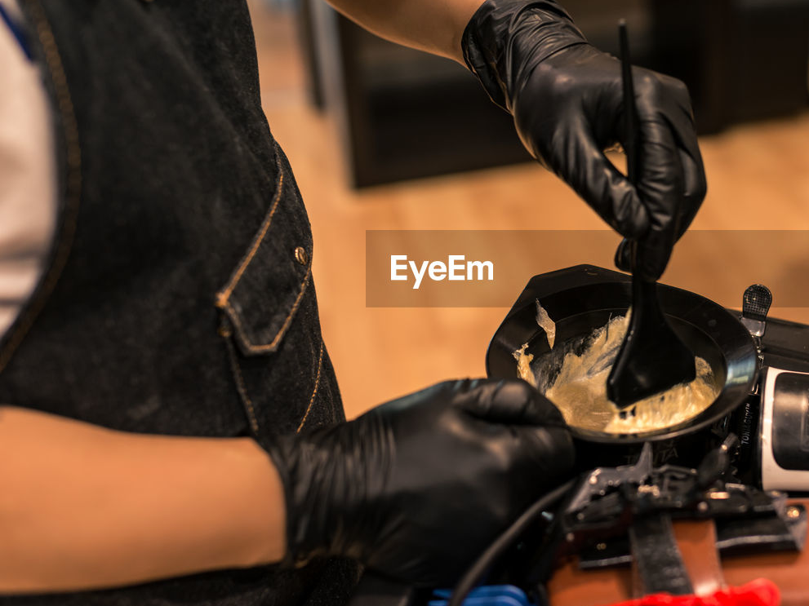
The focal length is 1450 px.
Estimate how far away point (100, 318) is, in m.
0.725
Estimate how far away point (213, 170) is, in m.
0.773
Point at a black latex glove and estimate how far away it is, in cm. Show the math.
Position in the image: (421, 478)
Edges: (287, 519), (567, 432)
Apparent size = sqrt((567 - 287)^2 + (519 - 432)^2) = 293 px
Physical size: about 15.1 cm
Distance = focal length * physical size / apparent size = 1450 * 15.1 / 293 = 74.7 cm
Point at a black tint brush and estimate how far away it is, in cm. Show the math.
Position in the image: (646, 325)
Edges: (622, 20), (650, 393)
Apparent size = sqrt((650 - 622)^2 + (393 - 20)^2) = 374 px
Physical size: about 20.6 cm
Distance = focal length * physical size / apparent size = 1450 * 20.6 / 374 = 79.9 cm
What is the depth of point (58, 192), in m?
0.698
